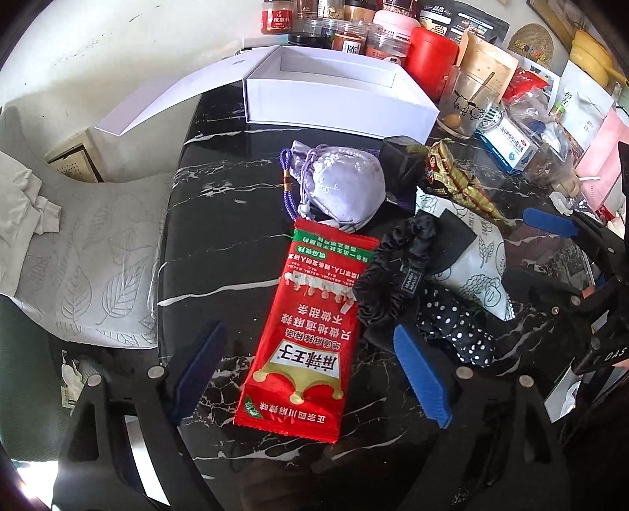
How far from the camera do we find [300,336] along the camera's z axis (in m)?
0.13

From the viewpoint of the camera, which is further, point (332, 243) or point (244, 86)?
point (244, 86)

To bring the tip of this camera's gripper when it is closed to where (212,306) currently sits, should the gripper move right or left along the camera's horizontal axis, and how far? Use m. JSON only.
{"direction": "left", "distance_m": 0.065}

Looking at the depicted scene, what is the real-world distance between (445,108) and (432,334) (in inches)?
13.82

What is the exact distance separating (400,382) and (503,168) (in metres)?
0.39

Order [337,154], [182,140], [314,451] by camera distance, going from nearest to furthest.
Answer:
[314,451]
[337,154]
[182,140]

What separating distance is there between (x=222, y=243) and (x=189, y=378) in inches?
4.75

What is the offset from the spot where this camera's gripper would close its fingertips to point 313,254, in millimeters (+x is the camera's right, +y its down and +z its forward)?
(2, -34, 19)

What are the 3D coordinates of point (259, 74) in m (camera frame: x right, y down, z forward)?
(-0.067, -0.231, 0.245)

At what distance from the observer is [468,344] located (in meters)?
0.13

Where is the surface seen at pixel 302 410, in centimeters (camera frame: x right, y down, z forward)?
(-0.5, 8.9, 11.5)

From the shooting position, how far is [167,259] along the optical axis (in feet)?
0.53

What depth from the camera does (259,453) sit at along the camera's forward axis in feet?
0.34

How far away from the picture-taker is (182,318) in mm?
141

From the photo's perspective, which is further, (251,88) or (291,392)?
(251,88)

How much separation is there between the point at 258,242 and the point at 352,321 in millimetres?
89

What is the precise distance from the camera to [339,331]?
0.442ft

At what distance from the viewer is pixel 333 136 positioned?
25.7cm

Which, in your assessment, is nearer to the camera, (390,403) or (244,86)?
(390,403)

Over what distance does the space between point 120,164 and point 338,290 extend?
0.84 meters

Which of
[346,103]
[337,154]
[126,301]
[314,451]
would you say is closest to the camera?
[314,451]

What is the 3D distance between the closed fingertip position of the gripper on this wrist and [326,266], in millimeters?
33

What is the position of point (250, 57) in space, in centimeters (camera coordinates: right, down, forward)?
(-9.5, -30.4, 27.6)

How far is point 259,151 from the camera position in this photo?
230mm

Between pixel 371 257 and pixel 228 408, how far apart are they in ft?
0.42

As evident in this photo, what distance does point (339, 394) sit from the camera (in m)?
0.12

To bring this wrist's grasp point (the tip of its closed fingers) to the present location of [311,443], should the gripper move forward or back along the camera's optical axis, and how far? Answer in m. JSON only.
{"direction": "back", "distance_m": 0.020}
